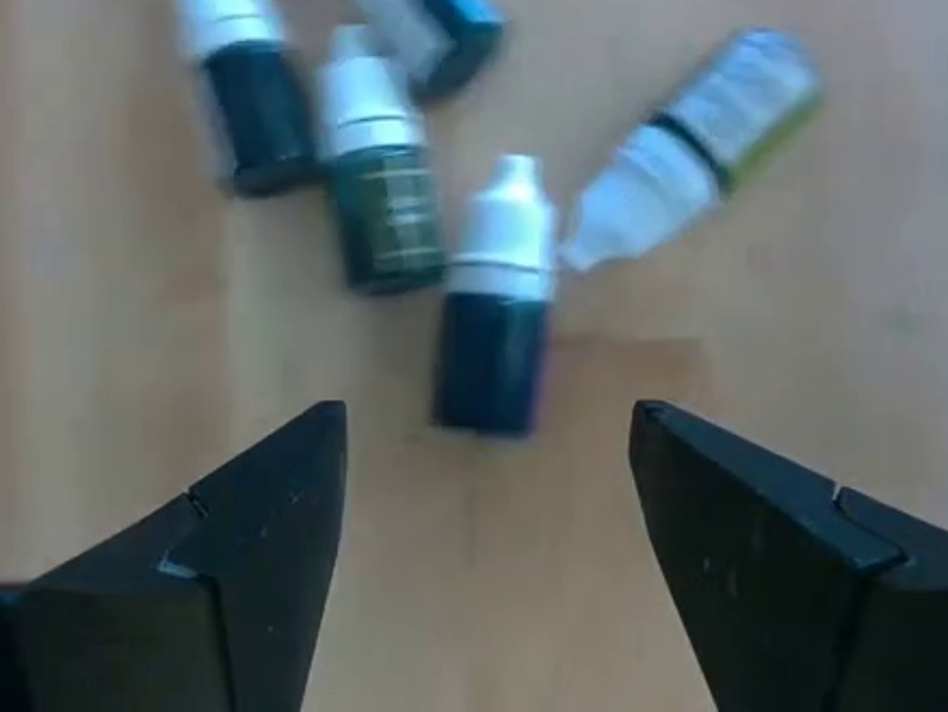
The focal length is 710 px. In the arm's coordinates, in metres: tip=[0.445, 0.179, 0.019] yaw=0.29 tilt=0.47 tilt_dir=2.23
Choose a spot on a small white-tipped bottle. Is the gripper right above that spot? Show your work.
Small white-tipped bottle: pixel (501, 280)
Where the gripper would land: (513, 435)
Gap right in the image ~ -0.002 m
Gap up in the image ~ 0.027 m
Image right, in the arm's axes = (cos(yaw), sin(yaw)) = (cos(0.29), sin(0.29)) = (0.958, 0.286)
Image up, in the arm's axes = (-sin(yaw), cos(yaw)) = (-0.286, 0.958)
Move = gap right * image right + gap up * image up = -0.002 * (0.958, 0.286) + 0.027 * (-0.286, 0.958) = (-0.010, 0.025) m
New position = tip + move = (0.445, 0.179) + (-0.010, 0.025) = (0.435, 0.204) m
Length of the move = sqrt((-0.010)**2 + 0.025**2) = 0.027 m
Lined up (within 0.02 m)? 0.027 >= 0.02, so no
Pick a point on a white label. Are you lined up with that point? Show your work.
White label: pixel (390, 7)
Where the gripper would land: (513, 435)
Gap right in the image ~ -0.022 m
Gap up in the image ~ 0.076 m
Image right, in the arm's axes = (cos(yaw), sin(yaw)) = (cos(0.29), sin(0.29)) = (0.958, 0.286)
Image up, in the arm's axes = (-sin(yaw), cos(yaw)) = (-0.286, 0.958)
Move = gap right * image right + gap up * image up = -0.022 * (0.958, 0.286) + 0.076 * (-0.286, 0.958) = (-0.043, 0.067) m
New position = tip + move = (0.445, 0.179) + (-0.043, 0.067) = (0.402, 0.246) m
Length of the move = sqrt((-0.043)**2 + 0.067**2) = 0.080 m
Lined up (within 0.02 m)? 0.080 >= 0.02, so no
